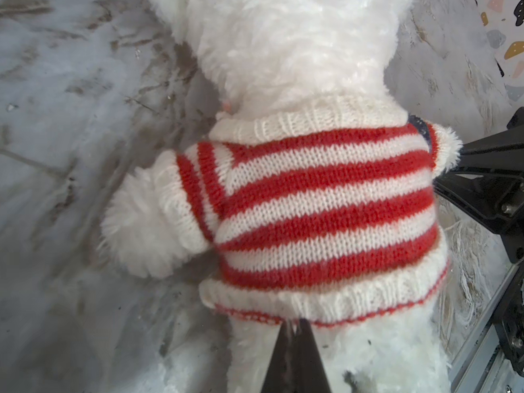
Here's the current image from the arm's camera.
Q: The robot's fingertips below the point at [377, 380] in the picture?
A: No.
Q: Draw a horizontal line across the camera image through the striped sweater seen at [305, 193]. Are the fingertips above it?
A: No.
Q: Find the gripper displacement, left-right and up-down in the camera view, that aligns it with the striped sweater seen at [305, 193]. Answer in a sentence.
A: Pointing the fingers straight at the striped sweater calls for a shift of 0.005 metres right and 0.043 metres up.
